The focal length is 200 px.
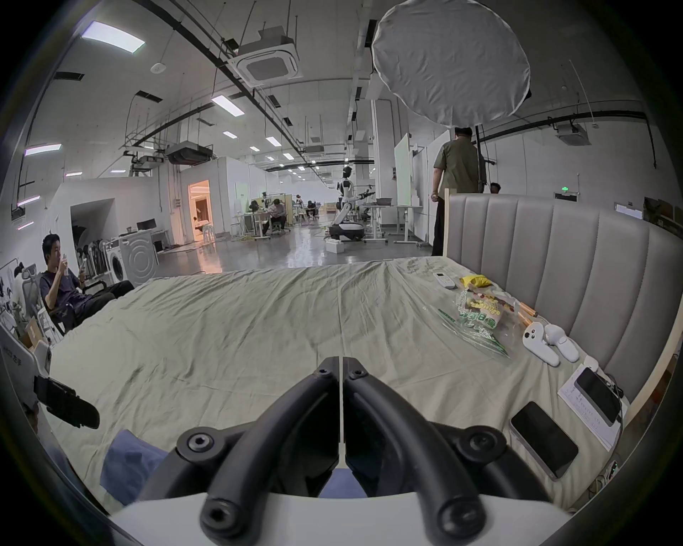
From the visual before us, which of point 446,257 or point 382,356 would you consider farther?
point 446,257

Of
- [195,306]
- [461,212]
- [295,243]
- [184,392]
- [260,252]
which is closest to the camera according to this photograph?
[184,392]

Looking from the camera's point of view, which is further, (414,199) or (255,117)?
(255,117)

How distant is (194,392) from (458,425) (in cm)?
48.0

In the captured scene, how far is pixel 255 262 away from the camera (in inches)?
124.36

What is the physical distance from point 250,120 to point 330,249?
222.65 inches

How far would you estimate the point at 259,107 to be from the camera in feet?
11.97

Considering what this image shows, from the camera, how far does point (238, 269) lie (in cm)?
285.3

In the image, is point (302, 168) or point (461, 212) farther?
point (302, 168)

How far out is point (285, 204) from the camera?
5.95m

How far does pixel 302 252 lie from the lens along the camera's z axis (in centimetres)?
349.9

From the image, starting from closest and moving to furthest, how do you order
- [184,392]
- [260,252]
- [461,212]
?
[184,392] < [461,212] < [260,252]

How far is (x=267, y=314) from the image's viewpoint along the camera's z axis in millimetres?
582

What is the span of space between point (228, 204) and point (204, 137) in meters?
2.69

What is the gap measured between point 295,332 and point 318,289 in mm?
261

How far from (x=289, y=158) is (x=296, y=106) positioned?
77.80 inches

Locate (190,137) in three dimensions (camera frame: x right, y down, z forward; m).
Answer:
(-5.072, -4.553, 4.466)

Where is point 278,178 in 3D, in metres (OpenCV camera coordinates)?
(-2.240, -3.368, 6.425)

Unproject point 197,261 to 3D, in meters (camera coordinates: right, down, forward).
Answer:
(-3.138, -0.266, 3.663)

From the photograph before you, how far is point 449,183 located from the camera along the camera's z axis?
5.682 ft

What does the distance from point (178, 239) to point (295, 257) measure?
5.35 m

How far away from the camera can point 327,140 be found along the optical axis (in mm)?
6226

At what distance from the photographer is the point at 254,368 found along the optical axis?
371 millimetres
